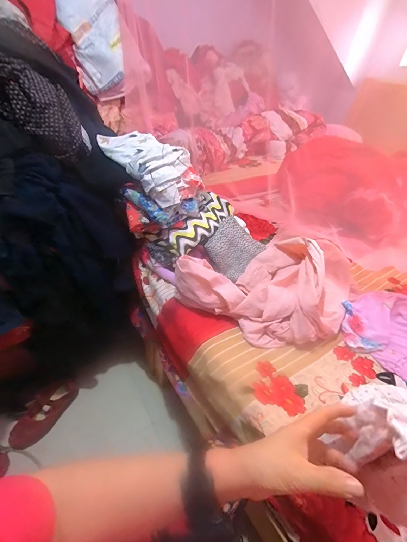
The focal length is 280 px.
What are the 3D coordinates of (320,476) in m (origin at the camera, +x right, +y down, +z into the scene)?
(0.117, 0.206, 0.276)

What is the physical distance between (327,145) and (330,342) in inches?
34.15

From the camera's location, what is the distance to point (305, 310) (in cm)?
64.2

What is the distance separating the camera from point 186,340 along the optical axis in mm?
695

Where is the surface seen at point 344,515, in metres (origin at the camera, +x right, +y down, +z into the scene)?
(0.229, 0.397, 0.448)

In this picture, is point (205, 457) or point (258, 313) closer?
point (205, 457)

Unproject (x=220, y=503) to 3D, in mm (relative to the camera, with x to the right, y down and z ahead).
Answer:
(18, 241, 285)

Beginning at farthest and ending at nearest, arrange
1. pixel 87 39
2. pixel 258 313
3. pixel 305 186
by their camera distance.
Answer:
pixel 87 39
pixel 305 186
pixel 258 313

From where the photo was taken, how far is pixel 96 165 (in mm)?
778

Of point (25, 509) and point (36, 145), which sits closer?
point (25, 509)

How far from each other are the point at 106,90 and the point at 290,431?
158.4 centimetres

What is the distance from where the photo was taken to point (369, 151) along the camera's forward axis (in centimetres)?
111.1

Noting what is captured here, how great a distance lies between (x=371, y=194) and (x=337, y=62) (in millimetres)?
1915

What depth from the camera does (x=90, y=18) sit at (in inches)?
51.87

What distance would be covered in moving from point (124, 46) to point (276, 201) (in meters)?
0.959

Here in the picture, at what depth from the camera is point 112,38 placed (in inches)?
48.93

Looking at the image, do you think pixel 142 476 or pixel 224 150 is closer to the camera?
pixel 142 476

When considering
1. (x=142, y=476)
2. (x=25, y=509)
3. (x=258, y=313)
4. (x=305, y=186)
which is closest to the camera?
(x=25, y=509)

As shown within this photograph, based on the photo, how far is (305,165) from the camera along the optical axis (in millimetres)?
1123

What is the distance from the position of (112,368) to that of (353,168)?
1.214 metres

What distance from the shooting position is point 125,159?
77.2 cm

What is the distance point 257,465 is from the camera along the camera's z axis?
29.3 centimetres

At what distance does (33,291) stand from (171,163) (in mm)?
531
